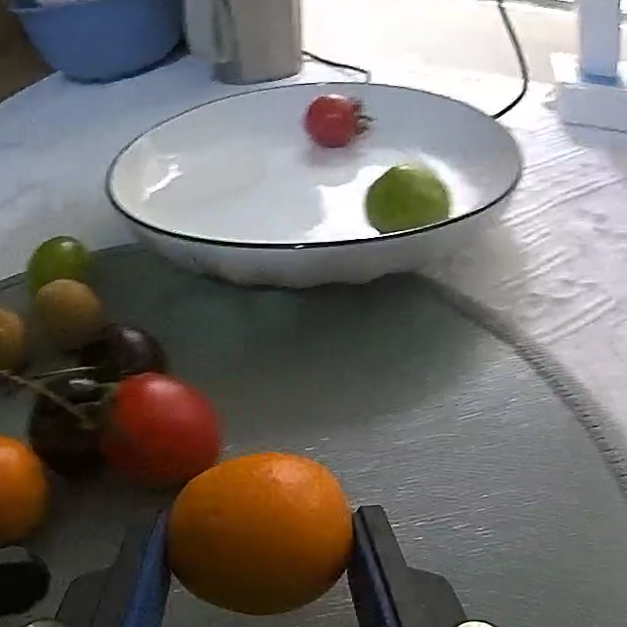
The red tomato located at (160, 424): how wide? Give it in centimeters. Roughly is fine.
A gripper closing on the red tomato located at (160, 424) needs an opening of about 3 centimeters.

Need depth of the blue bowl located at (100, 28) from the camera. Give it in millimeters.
From where the picture was taken, the blue bowl located at (100, 28) is about 395 millimeters away.

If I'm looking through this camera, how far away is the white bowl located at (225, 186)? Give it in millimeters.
Relative to the camera, the white bowl located at (225, 186) sits at a depth of 275 millimeters.

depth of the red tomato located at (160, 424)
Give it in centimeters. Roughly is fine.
The depth of the red tomato located at (160, 424) is 15 centimeters.

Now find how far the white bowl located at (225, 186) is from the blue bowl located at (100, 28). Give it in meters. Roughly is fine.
The distance of the blue bowl located at (100, 28) from the white bowl located at (225, 186) is about 0.23 meters.

